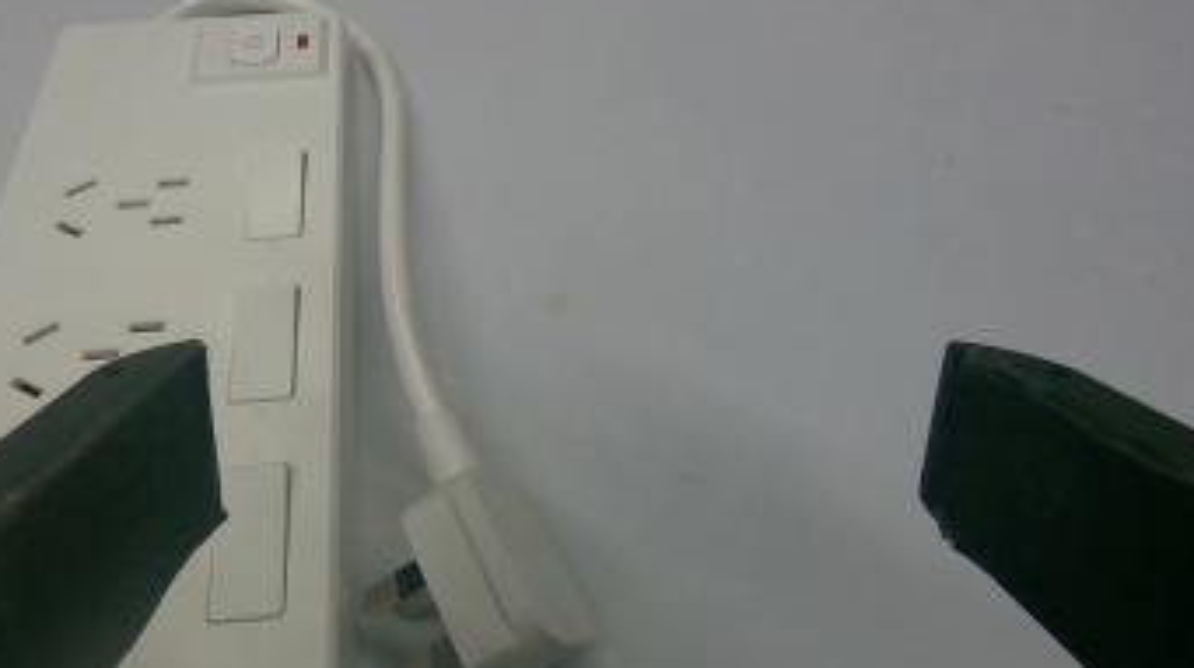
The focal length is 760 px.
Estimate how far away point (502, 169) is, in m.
0.23
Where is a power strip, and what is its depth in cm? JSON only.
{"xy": [169, 229], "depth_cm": 18.5}
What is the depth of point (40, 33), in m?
0.27
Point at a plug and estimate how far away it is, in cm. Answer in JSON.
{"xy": [488, 575], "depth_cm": 12.9}
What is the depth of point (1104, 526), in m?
0.07
